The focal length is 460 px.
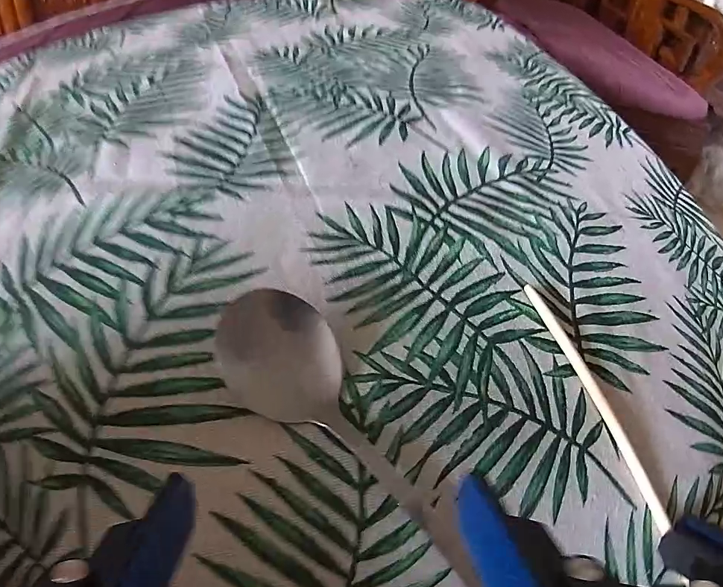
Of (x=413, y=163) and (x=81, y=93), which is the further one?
(x=81, y=93)

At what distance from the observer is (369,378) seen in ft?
0.544

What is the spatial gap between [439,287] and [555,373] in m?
0.062

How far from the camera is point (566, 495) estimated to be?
14.6cm

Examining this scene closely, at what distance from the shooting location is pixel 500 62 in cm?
36.4

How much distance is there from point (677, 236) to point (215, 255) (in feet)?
0.922

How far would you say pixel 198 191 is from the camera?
0.710 feet

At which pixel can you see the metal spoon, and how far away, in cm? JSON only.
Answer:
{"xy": [279, 353], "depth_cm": 15.4}

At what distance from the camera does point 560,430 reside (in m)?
0.162

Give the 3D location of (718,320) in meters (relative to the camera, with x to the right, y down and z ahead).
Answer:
(0.216, 0.006, 0.215)

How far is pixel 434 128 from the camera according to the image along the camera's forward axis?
0.273m

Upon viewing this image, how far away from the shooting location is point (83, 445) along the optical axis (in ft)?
0.445

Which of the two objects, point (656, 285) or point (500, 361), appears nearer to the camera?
point (500, 361)

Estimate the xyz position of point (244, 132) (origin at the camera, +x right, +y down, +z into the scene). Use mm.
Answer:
(-66, -95, 249)

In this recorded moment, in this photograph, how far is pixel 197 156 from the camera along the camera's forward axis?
0.234 metres

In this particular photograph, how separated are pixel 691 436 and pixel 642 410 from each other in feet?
0.111

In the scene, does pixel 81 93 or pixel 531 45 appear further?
pixel 531 45

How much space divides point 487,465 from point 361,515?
1.93 inches
